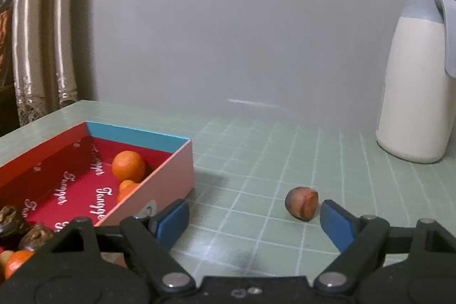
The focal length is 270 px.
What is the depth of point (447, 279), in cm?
4.7
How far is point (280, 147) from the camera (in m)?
0.390
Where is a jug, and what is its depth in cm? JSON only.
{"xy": [425, 66], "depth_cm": 29.4}
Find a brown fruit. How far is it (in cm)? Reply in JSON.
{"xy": [300, 198], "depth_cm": 23.3}
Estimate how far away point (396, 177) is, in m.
0.312
